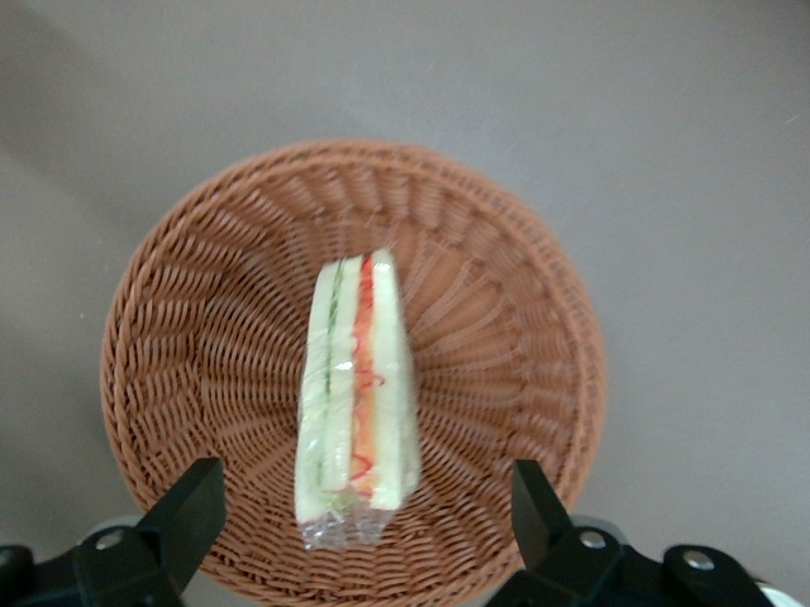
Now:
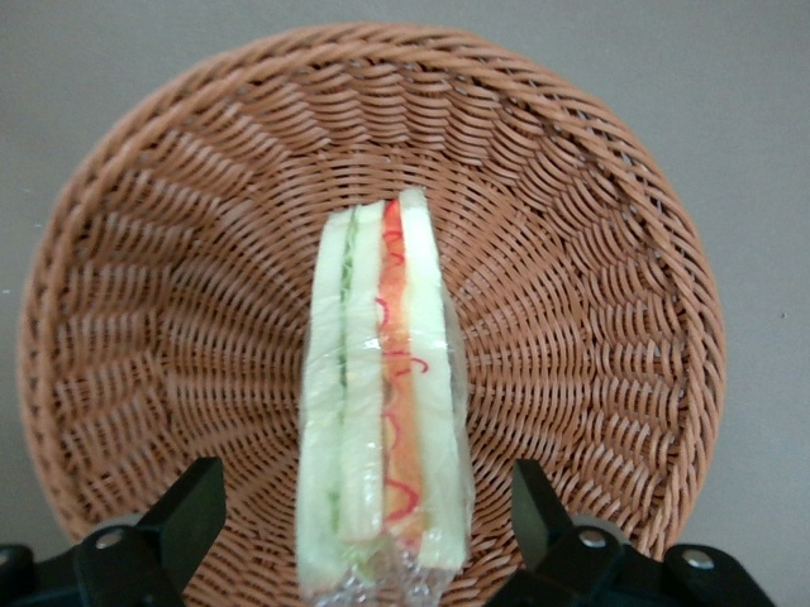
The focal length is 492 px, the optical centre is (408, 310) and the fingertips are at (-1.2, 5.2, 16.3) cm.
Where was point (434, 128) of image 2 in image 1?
[401, 202]
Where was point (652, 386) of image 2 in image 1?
[559, 394]
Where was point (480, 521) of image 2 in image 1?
[436, 493]
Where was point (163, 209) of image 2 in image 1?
[203, 261]
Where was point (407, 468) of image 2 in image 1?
[366, 447]
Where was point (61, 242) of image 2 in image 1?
[133, 288]
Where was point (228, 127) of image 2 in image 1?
[251, 205]
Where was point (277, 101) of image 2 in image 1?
[286, 188]
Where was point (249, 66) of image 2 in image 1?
[267, 168]
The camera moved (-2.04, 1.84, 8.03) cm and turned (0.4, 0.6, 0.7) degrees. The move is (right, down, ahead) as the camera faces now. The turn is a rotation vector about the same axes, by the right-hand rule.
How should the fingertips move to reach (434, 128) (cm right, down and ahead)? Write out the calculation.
Same point in image 1: (401, 202)
Lens distortion: small
With the camera's turn undone = (401, 202) rotated by (-0.4, -0.6, -0.7) degrees = (395, 206)
Shift in y = 206 − 128 = 78 px
Pixels from centre = 206 − 310 = -104 px
Depth = (focal length × move down − pixels from centre × move ahead) ÷ shift = (492 × 1.84 − (-104) × 8.03) ÷ 78 = (905.28 − (-835.12)) ÷ 78 = 1740.4 ÷ 78 = 22.3 cm
Right of the camera = (x − centre x) × depth ÷ focal length = (434 − 408) × 22.3 ÷ 492 = 1.2 cm
Down from the camera = (y − centre y) × depth ÷ focal length = (128 − 310) × 22.3 ÷ 492 = -8.2 cm
Offset = (right, down, depth) − fingertips = (1.2, -8.2, 22.3) − (-1.2, 5.2, 16.3) = (2.4, -13.4, 6.0) cm
If I closed now, would that point be between the fingertips? no
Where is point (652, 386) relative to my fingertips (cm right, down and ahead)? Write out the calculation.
Same point in image 1: (559, 394)
Lens distortion: small
With the camera's turn undone = (559, 394) rotated by (-0.4, -0.6, -0.7) degrees = (555, 395)
Shift in x = 555 − 652 = -97 px
Pixels from centre = 555 − 408 = 147 px
Depth = (focal length × move right − pixels from centre × move ahead) ÷ shift = (492 × (-2.04) − 147 × 8.03) ÷ (-97) = (-1003.68 − 1180.41) ÷ (-97) = -2184.09 ÷ (-97) = 22.5 cm
Right of the camera = (x − centre x) × depth ÷ focal length = (652 − 408) × 22.5 ÷ 492 = 11.2 cm
Down from the camera = (y − centre y) × depth ÷ focal length = (386 − 310) × 22.5 ÷ 492 = 3.5 cm
Offset = (right, down, depth) − fingertips = (11.2, 3.5, 22.5) − (-1.2, 5.2, 16.3) = (12.4, -1.7, 6.2) cm
If I closed now, would that point be between the fingertips? no
